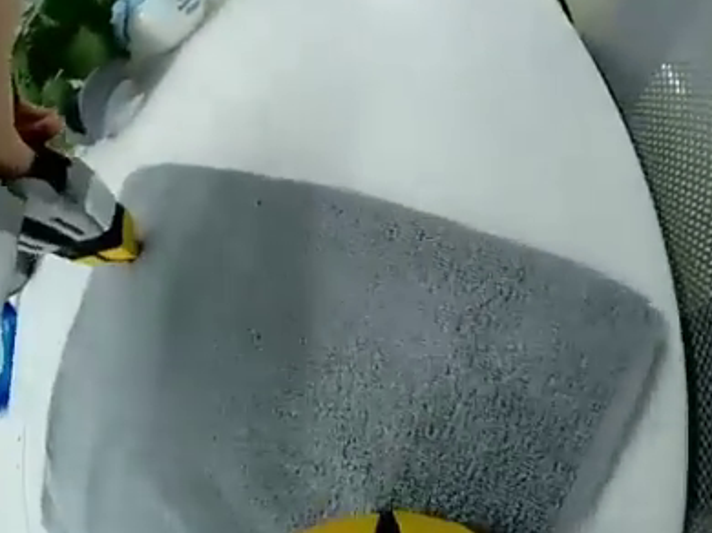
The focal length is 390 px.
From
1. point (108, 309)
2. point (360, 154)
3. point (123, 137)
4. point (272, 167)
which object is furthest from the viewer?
point (123, 137)

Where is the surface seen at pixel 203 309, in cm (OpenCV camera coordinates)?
(-7.7, 1.9, 18.3)

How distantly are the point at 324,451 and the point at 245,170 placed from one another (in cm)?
16.0

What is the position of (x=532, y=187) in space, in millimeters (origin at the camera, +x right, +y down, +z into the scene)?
(64, -32, 132)

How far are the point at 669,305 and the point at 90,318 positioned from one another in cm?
34.9

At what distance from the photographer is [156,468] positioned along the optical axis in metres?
0.163

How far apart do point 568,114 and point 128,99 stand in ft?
1.670

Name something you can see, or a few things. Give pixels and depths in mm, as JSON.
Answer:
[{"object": "white table", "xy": [417, 97], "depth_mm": 179}]

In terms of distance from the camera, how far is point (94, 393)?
8.49 inches

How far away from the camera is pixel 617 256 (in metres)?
0.108

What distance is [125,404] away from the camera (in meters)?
0.192

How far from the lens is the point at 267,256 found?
0.576 feet

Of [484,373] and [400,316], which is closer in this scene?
[484,373]

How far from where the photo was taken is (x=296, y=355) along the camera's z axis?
146mm

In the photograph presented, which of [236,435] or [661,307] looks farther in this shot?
[236,435]

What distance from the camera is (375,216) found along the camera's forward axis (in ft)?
0.515

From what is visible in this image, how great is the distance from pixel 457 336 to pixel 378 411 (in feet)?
0.120

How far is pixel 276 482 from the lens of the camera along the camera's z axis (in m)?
0.128
